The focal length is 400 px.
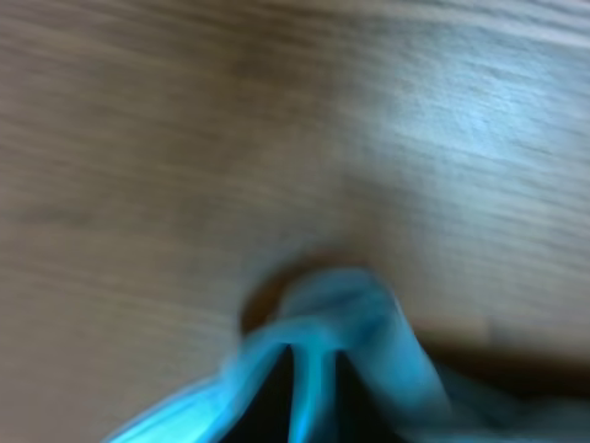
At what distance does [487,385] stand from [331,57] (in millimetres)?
124

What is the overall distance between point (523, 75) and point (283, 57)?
0.068 metres

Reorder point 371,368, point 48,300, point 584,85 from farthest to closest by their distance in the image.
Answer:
point 48,300 > point 371,368 > point 584,85

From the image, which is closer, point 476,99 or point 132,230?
point 476,99

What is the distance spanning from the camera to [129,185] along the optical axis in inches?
5.36

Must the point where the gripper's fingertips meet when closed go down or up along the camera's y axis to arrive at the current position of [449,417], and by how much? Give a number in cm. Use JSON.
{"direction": "down", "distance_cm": 3.6}

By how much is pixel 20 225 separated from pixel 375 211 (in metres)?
0.126

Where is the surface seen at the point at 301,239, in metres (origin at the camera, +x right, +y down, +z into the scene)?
(0.002, 0.006, 0.133)

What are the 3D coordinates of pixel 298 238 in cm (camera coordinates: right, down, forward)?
(0.1, 0.6, 13.3)

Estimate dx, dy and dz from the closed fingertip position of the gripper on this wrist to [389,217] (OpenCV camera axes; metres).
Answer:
(0.026, -0.035, 0.032)

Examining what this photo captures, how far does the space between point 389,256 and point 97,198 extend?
100 mm

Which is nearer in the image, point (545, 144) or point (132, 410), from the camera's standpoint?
point (545, 144)

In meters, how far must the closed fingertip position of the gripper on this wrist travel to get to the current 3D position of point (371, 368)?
0.049

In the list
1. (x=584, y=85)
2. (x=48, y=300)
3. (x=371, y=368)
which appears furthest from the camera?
(x=48, y=300)

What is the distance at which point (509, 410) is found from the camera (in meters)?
0.138

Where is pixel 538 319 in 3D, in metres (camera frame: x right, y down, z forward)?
(0.083, 0.033, 0.130)

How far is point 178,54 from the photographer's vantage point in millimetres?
121

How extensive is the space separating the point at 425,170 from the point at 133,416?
151 mm

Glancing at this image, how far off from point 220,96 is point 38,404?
0.151 m

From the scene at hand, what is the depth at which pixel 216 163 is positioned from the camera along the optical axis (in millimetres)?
129

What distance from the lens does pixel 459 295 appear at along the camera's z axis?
0.131 m

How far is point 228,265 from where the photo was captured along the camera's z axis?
140 millimetres

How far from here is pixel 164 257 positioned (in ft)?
0.467

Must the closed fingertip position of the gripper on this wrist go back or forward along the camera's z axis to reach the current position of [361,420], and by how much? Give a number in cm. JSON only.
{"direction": "back", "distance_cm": 3.5}

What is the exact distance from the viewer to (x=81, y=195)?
14.0 centimetres

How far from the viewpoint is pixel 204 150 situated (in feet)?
0.422
